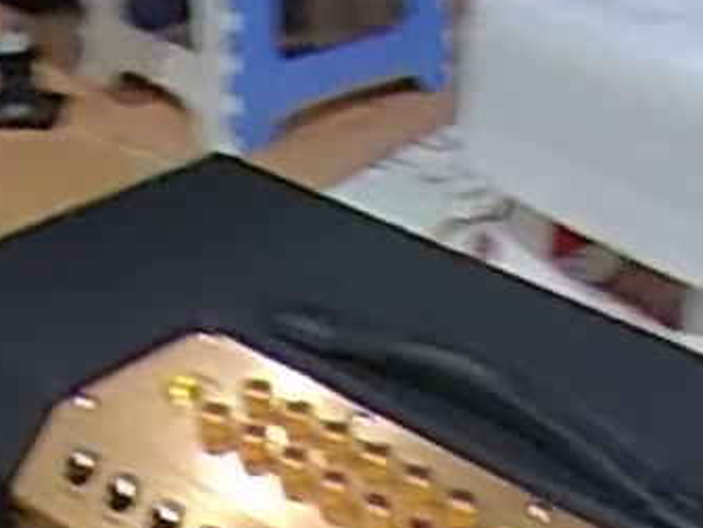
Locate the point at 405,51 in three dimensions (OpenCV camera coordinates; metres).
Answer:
(0.061, -0.237, 1.751)

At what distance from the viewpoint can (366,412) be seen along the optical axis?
0.653 m

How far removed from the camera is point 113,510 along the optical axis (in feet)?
2.069

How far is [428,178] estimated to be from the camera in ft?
5.137

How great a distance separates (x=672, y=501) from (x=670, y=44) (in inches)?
24.64

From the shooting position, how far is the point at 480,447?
0.631 meters

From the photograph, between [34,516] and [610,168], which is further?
[610,168]

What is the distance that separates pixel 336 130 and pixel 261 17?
6.26 inches

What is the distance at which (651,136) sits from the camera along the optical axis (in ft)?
3.605

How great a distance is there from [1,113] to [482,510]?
1.271 meters

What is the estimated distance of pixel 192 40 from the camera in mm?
1719

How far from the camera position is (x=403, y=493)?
0.600 meters

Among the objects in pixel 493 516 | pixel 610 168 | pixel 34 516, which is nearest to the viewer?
pixel 493 516

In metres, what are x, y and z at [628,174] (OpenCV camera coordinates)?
(0.200, -0.065, 1.120)

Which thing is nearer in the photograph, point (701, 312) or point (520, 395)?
point (520, 395)

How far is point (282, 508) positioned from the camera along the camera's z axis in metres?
0.606

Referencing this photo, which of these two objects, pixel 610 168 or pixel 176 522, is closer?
pixel 176 522

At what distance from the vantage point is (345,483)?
607 millimetres

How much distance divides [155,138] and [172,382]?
1140 mm

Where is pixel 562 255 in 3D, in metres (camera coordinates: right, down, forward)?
(0.172, -0.007, 1.266)

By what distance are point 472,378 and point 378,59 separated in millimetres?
1147

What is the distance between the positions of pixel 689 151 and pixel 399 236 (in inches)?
14.10

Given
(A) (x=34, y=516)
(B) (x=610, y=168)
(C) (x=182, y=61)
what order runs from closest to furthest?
1. (A) (x=34, y=516)
2. (B) (x=610, y=168)
3. (C) (x=182, y=61)
